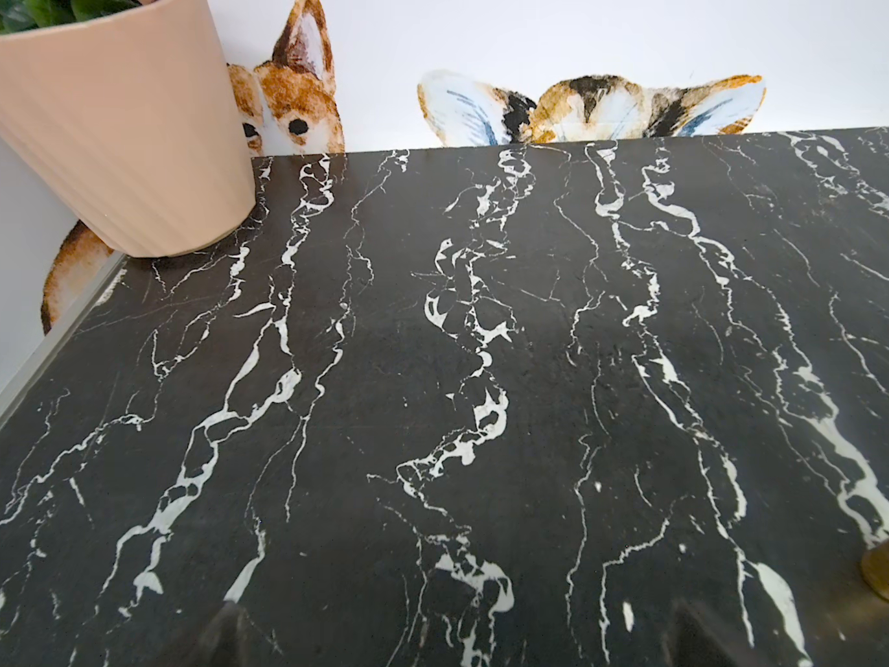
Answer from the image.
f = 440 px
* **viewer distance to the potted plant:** 211 mm.
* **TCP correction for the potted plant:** 177 mm to the left and 113 mm up.
